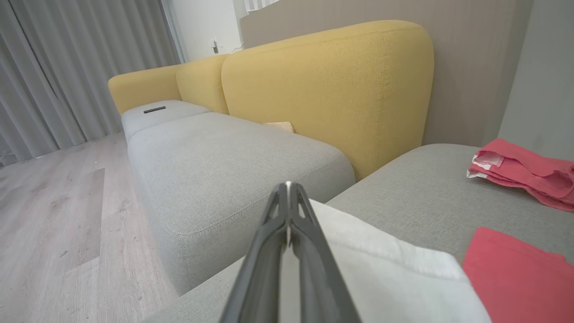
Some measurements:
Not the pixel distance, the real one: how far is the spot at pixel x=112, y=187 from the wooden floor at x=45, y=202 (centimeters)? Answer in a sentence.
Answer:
Measured point to point, the spot at pixel x=112, y=187 and the wooden floor at x=45, y=202 are 45.2cm apart.
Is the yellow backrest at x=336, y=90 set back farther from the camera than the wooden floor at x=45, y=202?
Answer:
No
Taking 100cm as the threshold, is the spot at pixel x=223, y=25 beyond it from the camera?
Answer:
Yes
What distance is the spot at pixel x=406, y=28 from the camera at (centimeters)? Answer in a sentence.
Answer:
The depth of the spot at pixel x=406, y=28 is 58.4cm.
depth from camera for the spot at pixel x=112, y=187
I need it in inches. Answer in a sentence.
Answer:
Seen from the camera, the spot at pixel x=112, y=187 lies at a depth of 56.4in.
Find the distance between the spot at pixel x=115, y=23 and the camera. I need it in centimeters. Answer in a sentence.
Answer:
In this image, the depth of the spot at pixel x=115, y=23 is roughly 256.3cm.
